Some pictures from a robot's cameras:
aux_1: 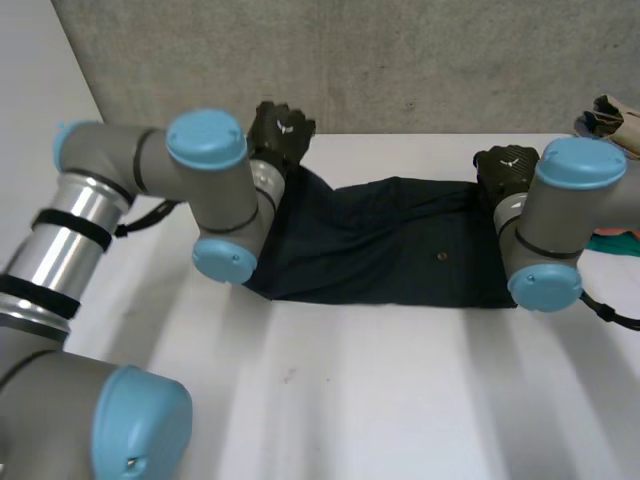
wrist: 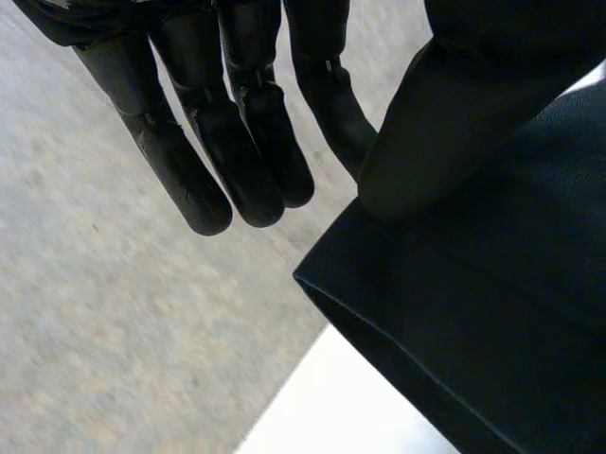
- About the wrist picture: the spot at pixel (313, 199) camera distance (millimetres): 540
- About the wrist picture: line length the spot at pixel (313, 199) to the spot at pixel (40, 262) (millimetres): 350
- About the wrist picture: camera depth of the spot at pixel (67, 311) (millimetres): 434
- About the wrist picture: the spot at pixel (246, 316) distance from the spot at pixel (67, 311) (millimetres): 213
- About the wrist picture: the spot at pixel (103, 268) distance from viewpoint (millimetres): 449
